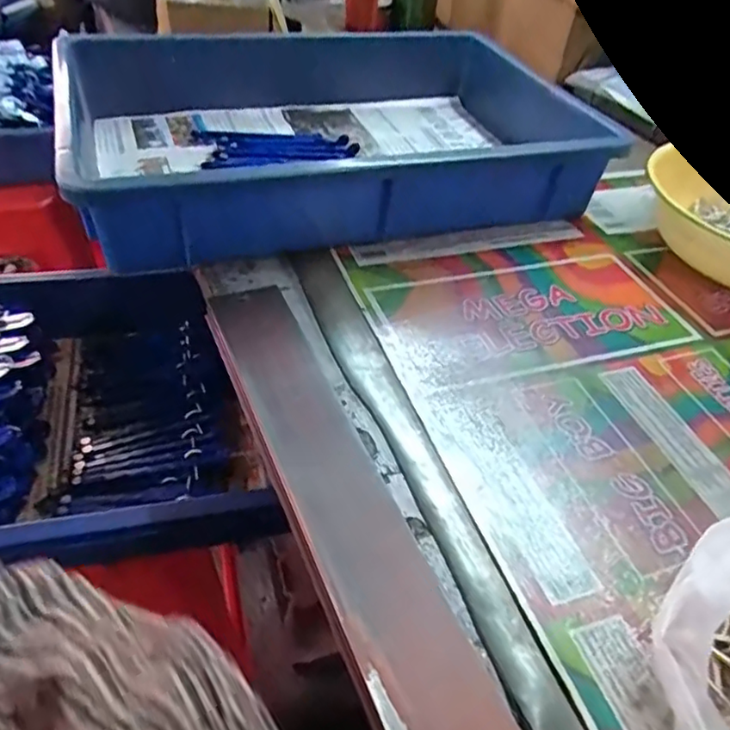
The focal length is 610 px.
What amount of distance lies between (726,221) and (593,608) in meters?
0.408

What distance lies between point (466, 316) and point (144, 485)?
0.931ft

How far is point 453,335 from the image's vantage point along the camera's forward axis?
0.410 m

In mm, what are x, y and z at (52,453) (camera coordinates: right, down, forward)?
(-260, 73, 511)

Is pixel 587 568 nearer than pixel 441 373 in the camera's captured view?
Yes

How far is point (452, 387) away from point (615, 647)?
0.536 feet

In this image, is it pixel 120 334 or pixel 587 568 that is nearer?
pixel 587 568

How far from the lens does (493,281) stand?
0.463 m

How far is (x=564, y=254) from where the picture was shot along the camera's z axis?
506mm

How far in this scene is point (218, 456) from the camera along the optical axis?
503 millimetres

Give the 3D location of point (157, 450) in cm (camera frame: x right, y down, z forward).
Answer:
(-17.4, 7.2, 51.5)

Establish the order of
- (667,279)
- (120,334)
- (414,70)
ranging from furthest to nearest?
(414,70)
(120,334)
(667,279)

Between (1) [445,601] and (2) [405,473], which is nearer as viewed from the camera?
(1) [445,601]

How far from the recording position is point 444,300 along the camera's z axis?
0.441 metres

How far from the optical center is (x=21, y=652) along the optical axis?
0.214m

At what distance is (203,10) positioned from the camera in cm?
71.2

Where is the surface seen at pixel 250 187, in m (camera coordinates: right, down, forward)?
(-0.077, -0.119, 0.412)

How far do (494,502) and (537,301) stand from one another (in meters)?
0.187

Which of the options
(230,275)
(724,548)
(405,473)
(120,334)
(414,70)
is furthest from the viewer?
(414,70)

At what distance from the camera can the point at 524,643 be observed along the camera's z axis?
0.865 ft

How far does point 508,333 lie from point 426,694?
24.0 centimetres

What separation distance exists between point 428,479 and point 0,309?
473 millimetres

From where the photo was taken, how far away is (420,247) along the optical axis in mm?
491
